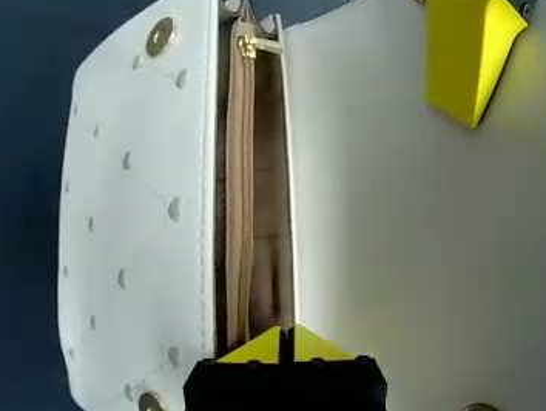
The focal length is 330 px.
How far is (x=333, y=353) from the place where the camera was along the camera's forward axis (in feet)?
0.281

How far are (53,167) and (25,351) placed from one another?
123 millimetres

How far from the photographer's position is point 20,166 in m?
0.164

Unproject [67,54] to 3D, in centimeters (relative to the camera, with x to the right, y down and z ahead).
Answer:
(-15.1, -10.8, 18.4)

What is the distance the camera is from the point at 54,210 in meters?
0.178

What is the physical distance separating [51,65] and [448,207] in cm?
25.0

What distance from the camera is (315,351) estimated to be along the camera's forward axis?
87 millimetres

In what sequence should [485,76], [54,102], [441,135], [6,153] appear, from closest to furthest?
[485,76]
[441,135]
[6,153]
[54,102]

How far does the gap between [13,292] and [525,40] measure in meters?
0.272

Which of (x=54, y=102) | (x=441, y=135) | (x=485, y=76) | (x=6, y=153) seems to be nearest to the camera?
(x=485, y=76)

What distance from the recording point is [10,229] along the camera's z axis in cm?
15.7

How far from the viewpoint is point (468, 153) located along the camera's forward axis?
84 mm

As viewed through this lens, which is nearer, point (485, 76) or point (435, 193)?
point (485, 76)

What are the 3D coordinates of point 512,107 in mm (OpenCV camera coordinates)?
(67, -28, 70)

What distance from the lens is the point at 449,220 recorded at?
90 millimetres

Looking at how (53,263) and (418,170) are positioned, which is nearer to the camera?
(418,170)

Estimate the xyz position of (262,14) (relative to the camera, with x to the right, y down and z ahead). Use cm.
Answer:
(-1.2, -19.9, 30.0)

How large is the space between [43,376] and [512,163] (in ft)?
0.875

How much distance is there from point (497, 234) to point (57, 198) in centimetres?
22.9

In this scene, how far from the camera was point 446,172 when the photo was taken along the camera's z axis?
90 millimetres

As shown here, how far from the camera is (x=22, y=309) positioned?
6.11 inches

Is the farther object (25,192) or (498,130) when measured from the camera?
(25,192)

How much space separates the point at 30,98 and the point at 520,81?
10.16 inches
